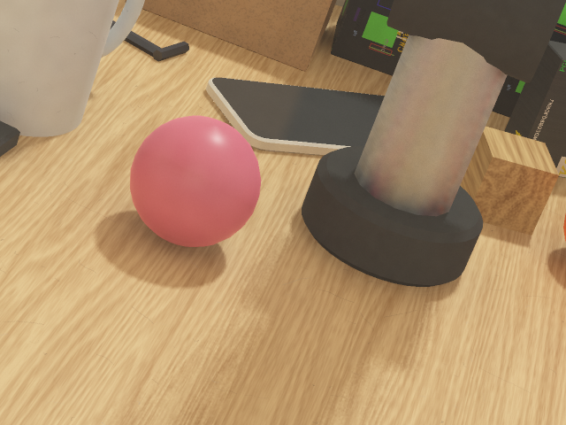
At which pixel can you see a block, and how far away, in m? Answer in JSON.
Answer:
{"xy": [510, 180], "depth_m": 1.042}

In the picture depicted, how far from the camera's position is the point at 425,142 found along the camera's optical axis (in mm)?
930

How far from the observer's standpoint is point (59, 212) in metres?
0.90

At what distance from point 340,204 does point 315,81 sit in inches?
9.19

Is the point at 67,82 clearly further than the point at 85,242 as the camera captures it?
Yes

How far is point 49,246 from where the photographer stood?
0.86 metres

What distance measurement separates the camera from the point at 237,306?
2.868 ft

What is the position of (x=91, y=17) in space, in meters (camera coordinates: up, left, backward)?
(0.103, 0.101, -0.937)

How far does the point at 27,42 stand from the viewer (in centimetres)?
92.9

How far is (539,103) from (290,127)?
17.0 centimetres

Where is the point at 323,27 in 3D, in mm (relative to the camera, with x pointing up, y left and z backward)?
(123, -27, -1182)

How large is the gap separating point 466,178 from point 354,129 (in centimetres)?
7.6

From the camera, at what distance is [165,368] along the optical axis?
805 millimetres

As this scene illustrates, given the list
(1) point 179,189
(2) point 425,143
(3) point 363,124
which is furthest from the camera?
(3) point 363,124

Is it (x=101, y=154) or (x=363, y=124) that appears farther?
(x=363, y=124)

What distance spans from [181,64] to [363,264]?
0.766 ft

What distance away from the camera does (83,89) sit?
968mm

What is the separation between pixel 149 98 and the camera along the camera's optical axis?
1.05 m
